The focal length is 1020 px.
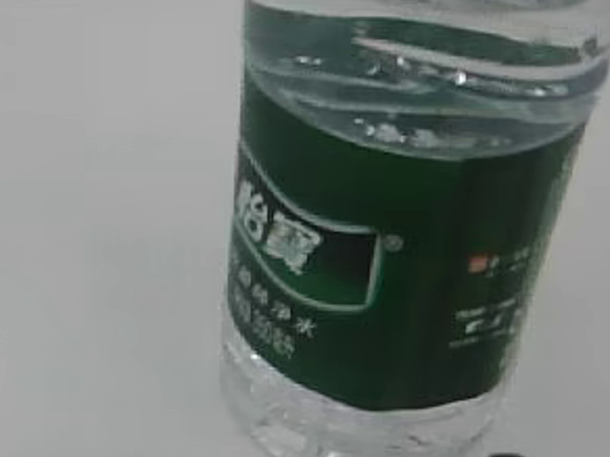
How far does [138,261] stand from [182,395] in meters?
0.048

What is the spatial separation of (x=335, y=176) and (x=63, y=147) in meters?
0.152

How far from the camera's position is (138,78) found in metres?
0.332

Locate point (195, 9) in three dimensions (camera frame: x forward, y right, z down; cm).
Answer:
(37.7, -4.0, -8.0)

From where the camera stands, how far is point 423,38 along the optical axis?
150 mm

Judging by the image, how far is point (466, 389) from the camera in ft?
0.618

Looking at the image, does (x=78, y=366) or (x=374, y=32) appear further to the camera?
(x=78, y=366)

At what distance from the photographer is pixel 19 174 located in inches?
11.10

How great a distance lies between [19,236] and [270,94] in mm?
118

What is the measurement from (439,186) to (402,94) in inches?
0.61

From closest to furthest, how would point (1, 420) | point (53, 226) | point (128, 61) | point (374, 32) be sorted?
point (374, 32) < point (1, 420) < point (53, 226) < point (128, 61)

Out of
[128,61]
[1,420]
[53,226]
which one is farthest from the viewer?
[128,61]

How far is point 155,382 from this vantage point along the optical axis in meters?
0.221

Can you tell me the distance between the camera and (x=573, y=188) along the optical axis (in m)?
0.301

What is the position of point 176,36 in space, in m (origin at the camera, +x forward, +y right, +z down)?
(0.359, -0.045, -0.067)

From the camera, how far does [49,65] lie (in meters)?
0.333

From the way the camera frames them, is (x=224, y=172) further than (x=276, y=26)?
Yes

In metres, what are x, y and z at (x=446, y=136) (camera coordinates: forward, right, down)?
(0.156, 0.021, -0.014)

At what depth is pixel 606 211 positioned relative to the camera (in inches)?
11.49

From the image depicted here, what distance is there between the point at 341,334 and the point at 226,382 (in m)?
0.046

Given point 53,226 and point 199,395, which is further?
point 53,226

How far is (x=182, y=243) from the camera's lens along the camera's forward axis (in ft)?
0.864
